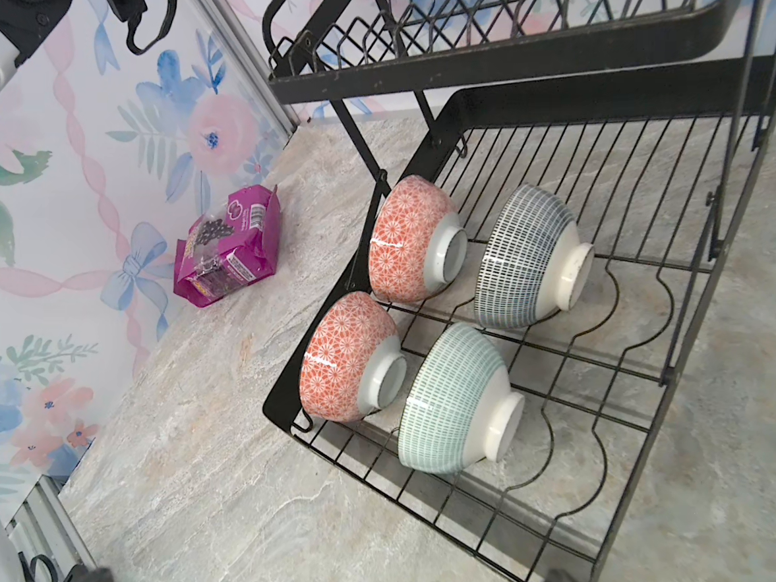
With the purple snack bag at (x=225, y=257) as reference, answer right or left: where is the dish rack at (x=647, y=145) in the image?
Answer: right
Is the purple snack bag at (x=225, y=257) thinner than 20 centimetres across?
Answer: yes
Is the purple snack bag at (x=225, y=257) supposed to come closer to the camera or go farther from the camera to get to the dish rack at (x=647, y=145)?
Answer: closer
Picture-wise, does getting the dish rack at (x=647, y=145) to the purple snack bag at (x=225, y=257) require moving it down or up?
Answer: down
